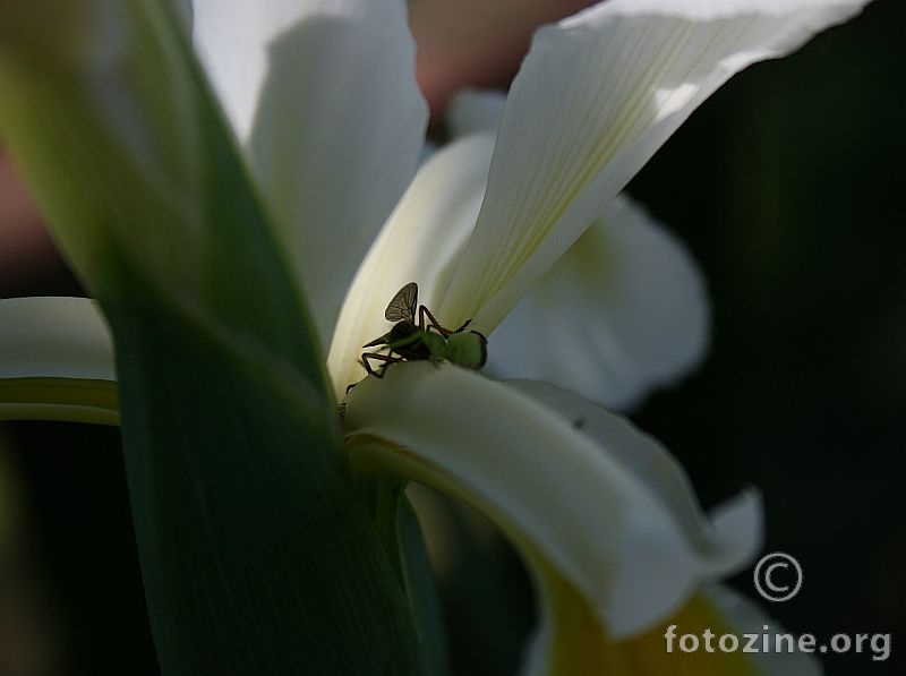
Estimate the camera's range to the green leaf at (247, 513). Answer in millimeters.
175 mm

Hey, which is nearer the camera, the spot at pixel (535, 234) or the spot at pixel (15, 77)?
the spot at pixel (15, 77)

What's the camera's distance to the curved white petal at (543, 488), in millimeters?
162 mm

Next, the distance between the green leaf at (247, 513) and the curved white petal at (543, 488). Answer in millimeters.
30 mm

